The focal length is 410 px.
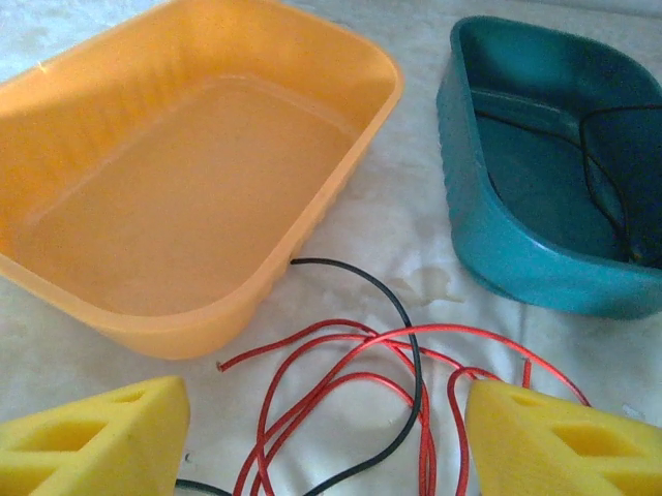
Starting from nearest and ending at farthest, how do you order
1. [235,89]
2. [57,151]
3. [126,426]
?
[126,426], [57,151], [235,89]

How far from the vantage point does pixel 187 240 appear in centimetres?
23.2

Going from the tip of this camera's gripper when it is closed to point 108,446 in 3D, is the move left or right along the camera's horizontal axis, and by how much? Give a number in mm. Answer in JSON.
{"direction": "left", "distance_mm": 34}

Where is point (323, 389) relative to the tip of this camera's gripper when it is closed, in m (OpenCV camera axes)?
(-0.001, 0.033, 0.105)

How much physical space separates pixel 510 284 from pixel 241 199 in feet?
0.546

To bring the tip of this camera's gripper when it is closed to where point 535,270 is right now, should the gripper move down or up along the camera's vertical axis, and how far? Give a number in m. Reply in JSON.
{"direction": "up", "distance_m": 0.025}

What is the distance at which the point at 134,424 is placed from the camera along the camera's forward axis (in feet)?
0.229

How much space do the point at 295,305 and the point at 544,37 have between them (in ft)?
1.002

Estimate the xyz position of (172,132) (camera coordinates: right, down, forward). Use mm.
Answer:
(-104, -81, 277)

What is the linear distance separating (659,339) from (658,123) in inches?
6.21

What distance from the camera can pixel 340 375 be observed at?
0.206 metres

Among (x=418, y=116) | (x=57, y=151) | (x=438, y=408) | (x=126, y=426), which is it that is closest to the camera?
(x=126, y=426)

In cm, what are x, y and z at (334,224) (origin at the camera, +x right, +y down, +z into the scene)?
(0.7, -1.7, 26.1)

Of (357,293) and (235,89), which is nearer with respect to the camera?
(357,293)

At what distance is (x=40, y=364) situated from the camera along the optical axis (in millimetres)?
185

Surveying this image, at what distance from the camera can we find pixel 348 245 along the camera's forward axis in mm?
253

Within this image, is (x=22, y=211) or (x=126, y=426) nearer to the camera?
(x=126, y=426)

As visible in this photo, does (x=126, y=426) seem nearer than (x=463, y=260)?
Yes

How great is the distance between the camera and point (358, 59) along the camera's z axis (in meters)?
0.276

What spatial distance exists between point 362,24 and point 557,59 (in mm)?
191

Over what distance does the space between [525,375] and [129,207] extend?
244mm

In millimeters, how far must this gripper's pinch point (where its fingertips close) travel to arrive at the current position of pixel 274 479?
105

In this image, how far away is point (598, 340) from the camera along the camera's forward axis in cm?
24.4

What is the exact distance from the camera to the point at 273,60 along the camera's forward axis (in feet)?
1.000

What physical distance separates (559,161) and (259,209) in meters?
0.253

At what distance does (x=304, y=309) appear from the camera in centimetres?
22.3

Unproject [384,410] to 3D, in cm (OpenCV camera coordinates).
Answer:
(2.9, 7.8, 19.9)
